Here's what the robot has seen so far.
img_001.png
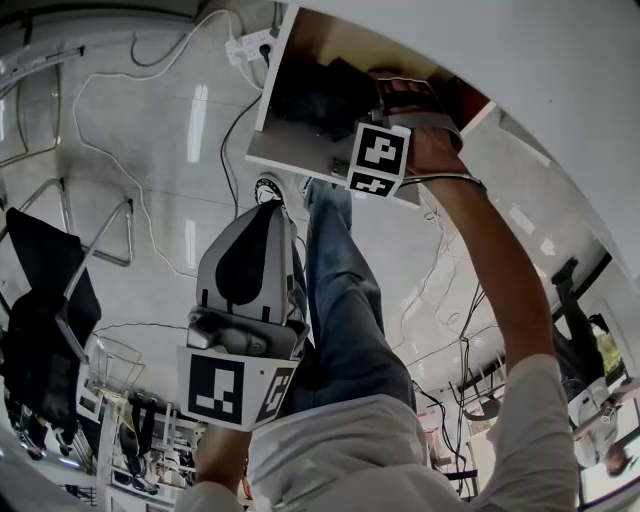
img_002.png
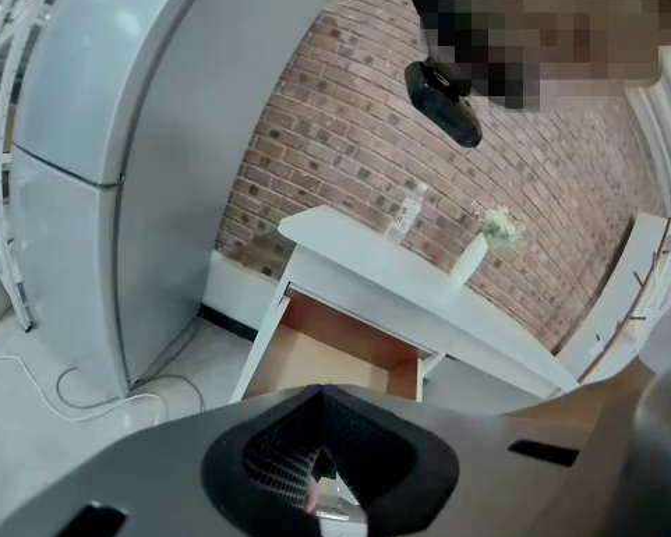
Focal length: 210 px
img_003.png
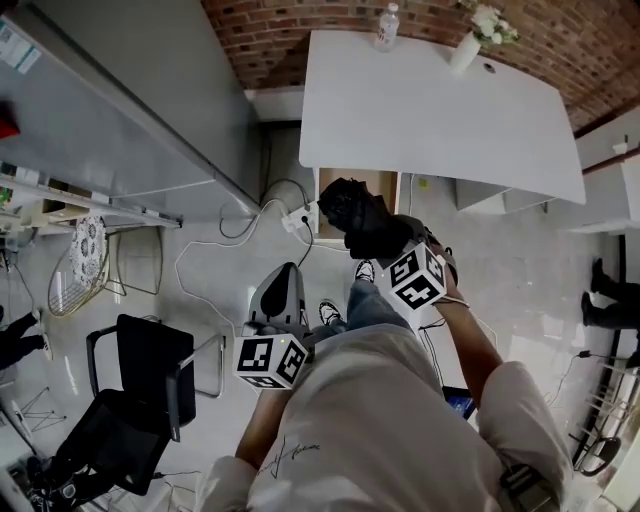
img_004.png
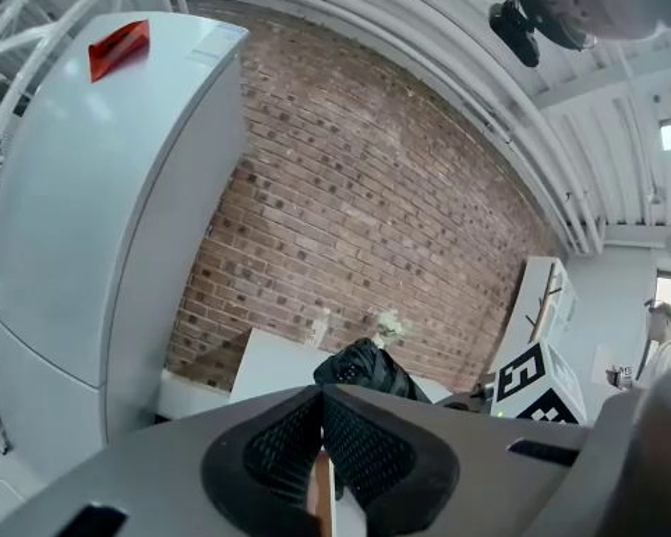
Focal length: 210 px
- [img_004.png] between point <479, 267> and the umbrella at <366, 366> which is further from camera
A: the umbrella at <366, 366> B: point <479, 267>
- B
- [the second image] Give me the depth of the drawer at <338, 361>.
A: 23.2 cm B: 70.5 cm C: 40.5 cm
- C
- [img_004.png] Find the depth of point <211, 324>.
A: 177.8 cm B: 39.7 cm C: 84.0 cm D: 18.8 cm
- C
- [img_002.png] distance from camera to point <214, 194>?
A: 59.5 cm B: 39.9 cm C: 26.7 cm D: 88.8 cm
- A
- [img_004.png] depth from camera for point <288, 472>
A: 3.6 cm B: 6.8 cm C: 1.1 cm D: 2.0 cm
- B
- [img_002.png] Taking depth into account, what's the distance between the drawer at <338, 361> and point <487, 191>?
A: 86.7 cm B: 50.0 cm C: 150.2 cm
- A
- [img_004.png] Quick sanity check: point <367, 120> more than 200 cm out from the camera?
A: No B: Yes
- A
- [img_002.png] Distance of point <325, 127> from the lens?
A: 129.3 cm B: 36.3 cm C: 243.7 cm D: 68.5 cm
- D
